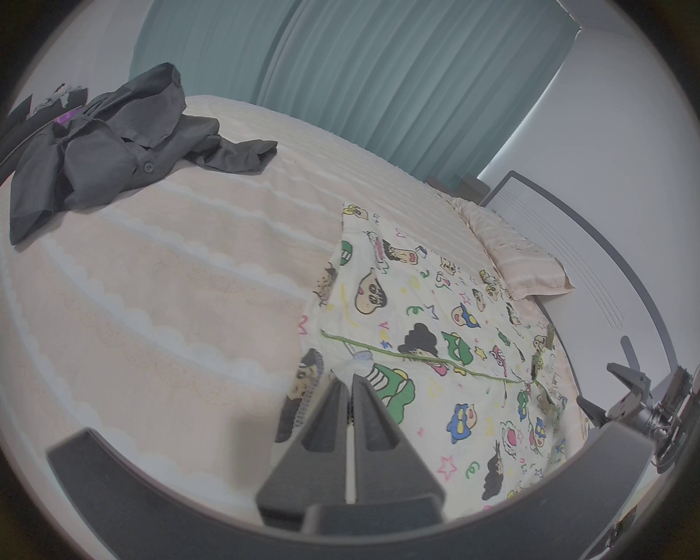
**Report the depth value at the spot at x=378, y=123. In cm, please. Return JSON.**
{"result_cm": 105.1}

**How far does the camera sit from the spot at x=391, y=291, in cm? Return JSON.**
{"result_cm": 20.9}

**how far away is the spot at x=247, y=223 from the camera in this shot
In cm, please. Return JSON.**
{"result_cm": 18.4}

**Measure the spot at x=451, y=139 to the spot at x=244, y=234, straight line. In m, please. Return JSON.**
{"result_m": 1.628}

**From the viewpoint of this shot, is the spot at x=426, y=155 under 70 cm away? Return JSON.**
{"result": false}

